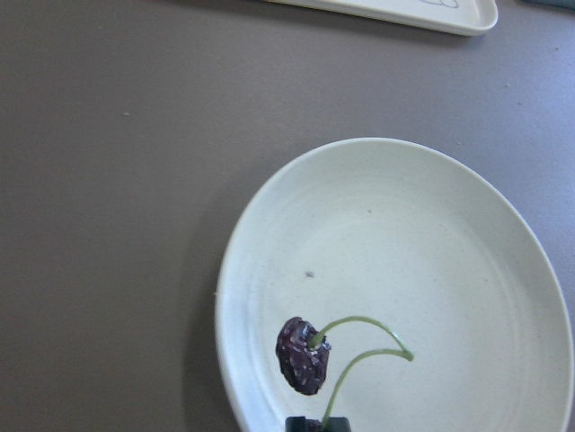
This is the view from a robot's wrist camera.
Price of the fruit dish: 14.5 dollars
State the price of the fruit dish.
The fruit dish costs 14.5 dollars.
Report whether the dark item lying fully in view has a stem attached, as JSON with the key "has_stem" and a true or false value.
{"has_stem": true}
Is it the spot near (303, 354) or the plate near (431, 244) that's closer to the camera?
The spot near (303, 354).
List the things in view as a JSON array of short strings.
["dark wrinkled fruit", "green stems", "round whitish dish", "pale tray", "grey-brown tabletop"]
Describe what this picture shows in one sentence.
A dark, wrinkled, cherry-like fruit with a thin green stem sits in a round whitish dish on a grey-brown surface, with a second stem joined to it and part of a pale tray at the top edge.
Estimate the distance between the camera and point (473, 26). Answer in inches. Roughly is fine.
14 in.
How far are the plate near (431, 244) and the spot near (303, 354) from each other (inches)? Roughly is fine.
5 in.
